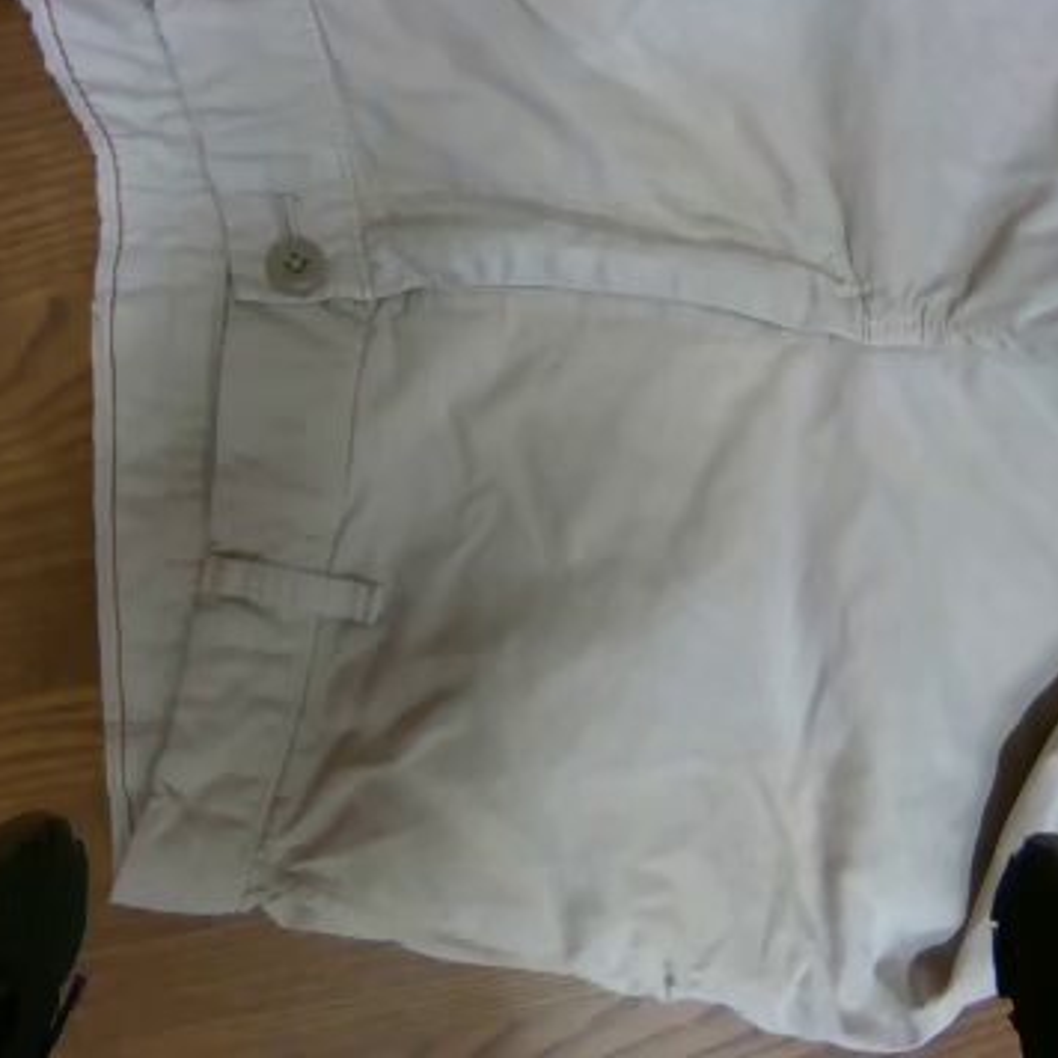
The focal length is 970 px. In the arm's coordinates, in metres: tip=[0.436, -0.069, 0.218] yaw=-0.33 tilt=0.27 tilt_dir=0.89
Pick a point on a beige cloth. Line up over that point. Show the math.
Beige cloth: at (640, 494)
Going straight down, the gripper lands at: (478, 489)
Offset right in the image: about 0.053 m
Offset up in the image: about -0.002 m
Image right, in the arm's axes = (cos(yaw), sin(yaw)) = (cos(-0.33), sin(-0.33)) = (0.946, -0.324)
Image up, in the arm's axes = (-sin(yaw), cos(yaw)) = (0.324, 0.946)
Move = offset right * image right + offset up * image up = 0.053 * (0.946, -0.324) + (-0.002) * (0.324, 0.946) = (0.049, -0.019) m
New position = tip + move = (0.436, -0.069) + (0.049, -0.019) = (0.485, -0.088) m
Length of the move = sqrt(0.049^2 + (-0.019)^2) = 0.053 m
Lined up before moving (within 0.02 m)? 0.053 >= 0.02, so no
